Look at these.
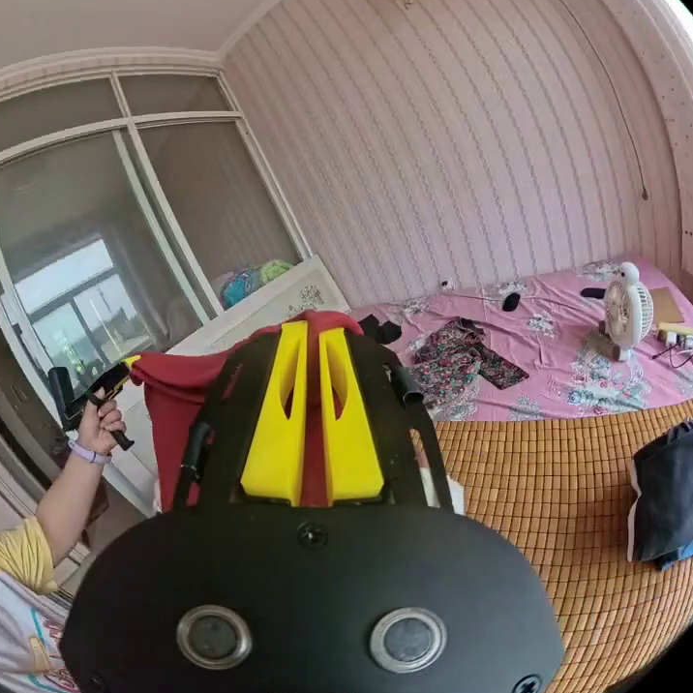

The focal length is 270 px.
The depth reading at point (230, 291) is 1.8 m.
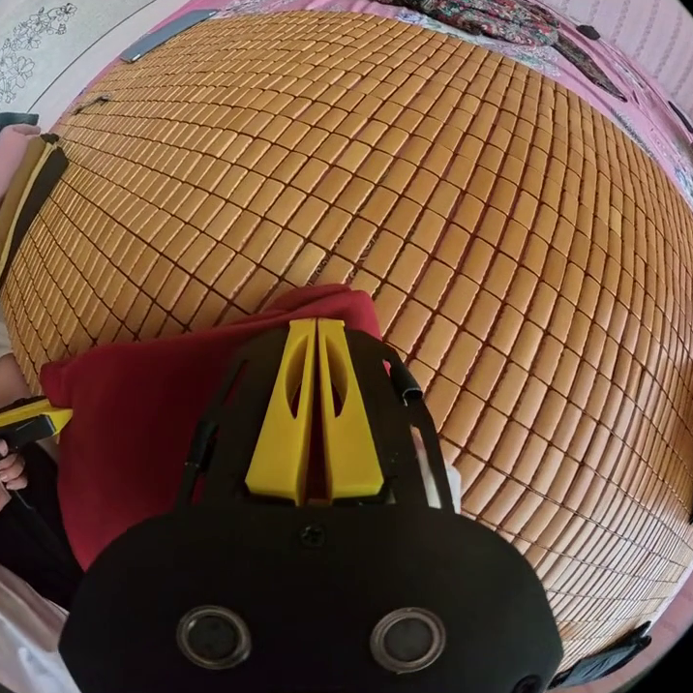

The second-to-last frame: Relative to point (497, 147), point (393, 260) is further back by 0.8 m.
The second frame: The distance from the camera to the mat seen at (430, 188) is 0.2 m.
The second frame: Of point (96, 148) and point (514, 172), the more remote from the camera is point (96, 148).
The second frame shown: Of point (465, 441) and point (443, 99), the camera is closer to point (465, 441).
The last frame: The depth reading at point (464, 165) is 0.2 m.
